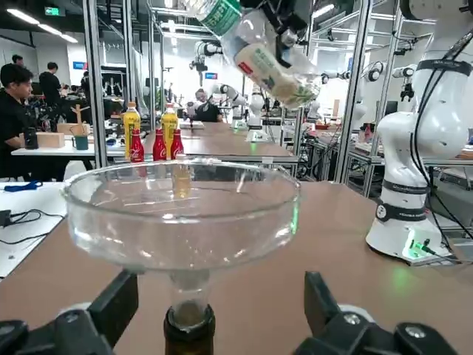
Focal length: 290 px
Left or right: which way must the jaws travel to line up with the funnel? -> Left.
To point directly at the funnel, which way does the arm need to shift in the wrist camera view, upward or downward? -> Up.
